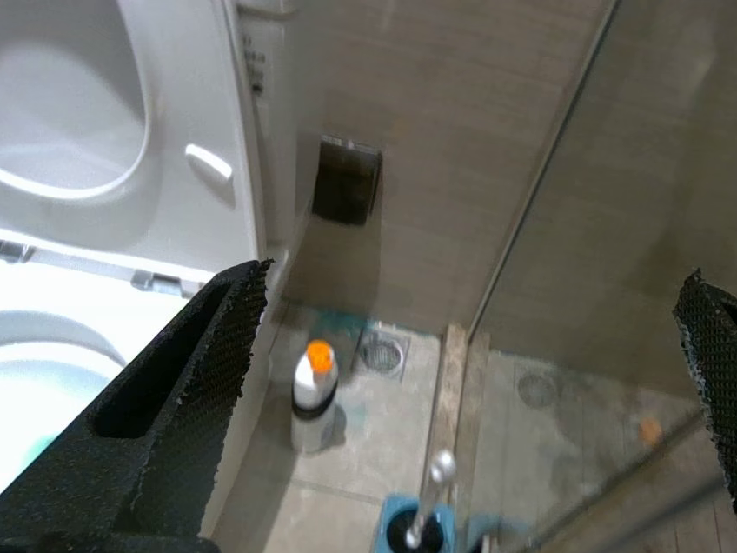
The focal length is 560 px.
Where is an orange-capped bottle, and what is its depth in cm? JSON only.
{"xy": [313, 395], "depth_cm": 81.3}
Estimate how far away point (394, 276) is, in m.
1.04
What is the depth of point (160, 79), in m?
0.44
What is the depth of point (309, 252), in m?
1.02
